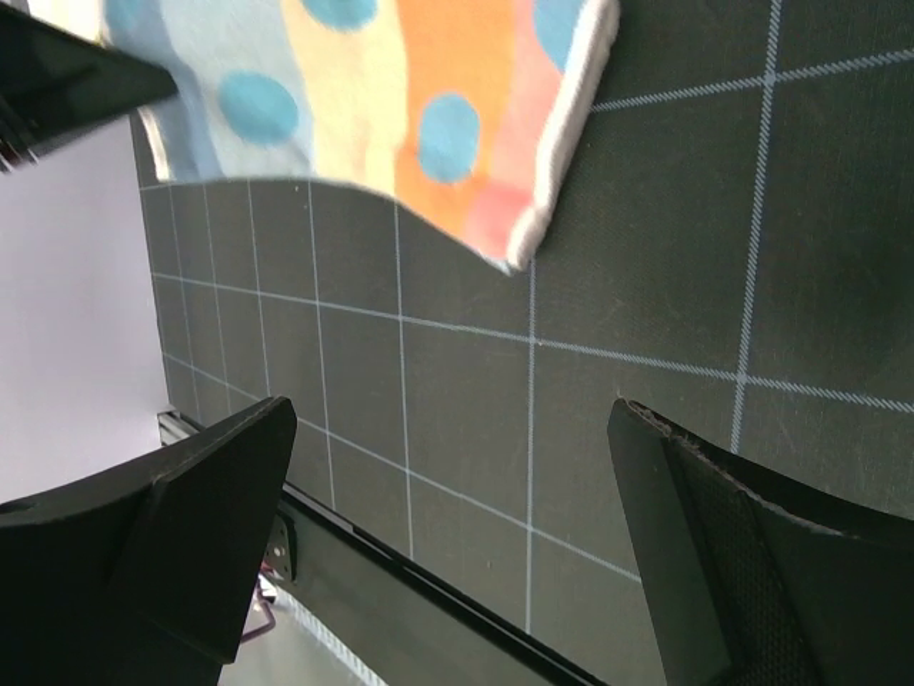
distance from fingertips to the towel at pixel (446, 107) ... 0.183 m
